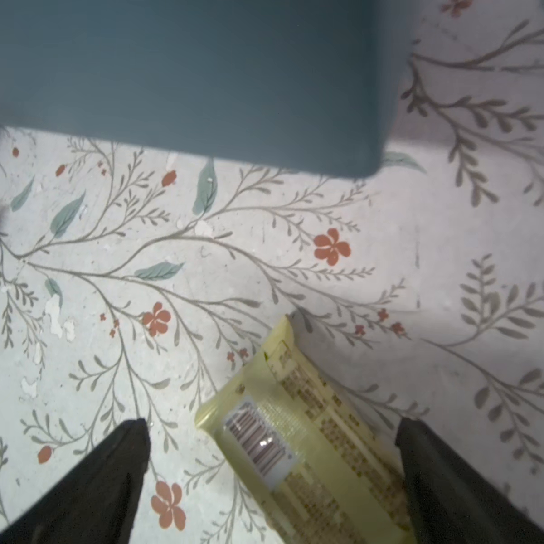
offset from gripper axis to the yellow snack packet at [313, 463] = Right 1.3 cm and down 0.8 cm
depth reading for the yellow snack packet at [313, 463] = 9.7 cm
